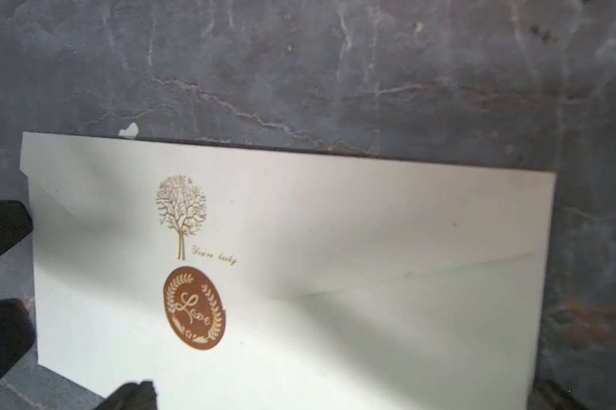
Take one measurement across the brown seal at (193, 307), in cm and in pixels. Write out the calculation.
True size ≈ 3.1 cm
Endpoints: (180, 267), (207, 349)
Apparent size = √((207 − 180)² + (349 − 267)²) = 86 px
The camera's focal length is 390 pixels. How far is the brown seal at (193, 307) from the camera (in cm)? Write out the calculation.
Distance from the camera = focal length × true size / apparent size = 390 × 3.1 / 86 = 14.1 cm
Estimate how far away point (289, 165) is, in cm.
12.1
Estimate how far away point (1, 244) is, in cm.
18.0
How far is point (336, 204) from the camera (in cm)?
11.5
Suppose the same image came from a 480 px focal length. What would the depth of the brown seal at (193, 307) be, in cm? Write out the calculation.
Distance from the camera = focal length × true size / apparent size = 480 × 3.1 / 86 = 17.3 cm
